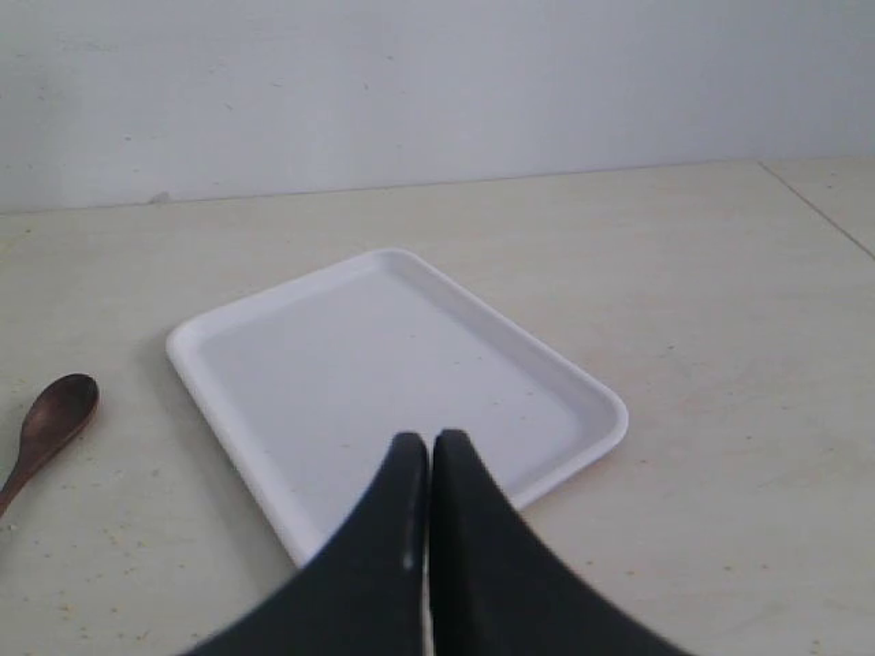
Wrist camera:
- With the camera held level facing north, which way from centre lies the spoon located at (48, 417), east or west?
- west
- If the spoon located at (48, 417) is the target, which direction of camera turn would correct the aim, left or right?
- left
